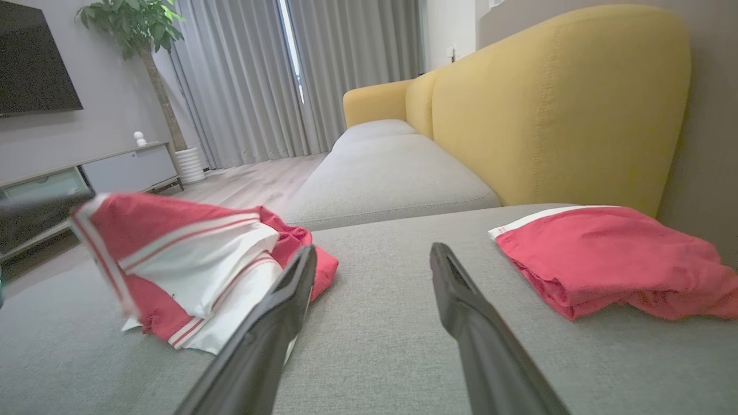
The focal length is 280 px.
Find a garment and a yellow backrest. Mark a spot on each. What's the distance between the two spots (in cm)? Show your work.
Garment: pixel (193, 257), depth: about 29.3 cm
Yellow backrest: pixel (560, 104), depth: about 50.5 cm
Gap in the image plane: about 58.8 cm
Depth gap = 50.5 - 29.3 = 21.2 cm
Straight-line distance = sqrt(gap in the image plane^2 + depth gap^2) = sqrt(58.8^2 + 21.2^2) = 62.5 cm
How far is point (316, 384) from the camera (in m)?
0.214
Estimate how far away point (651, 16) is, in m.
0.450
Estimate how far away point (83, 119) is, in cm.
218.7
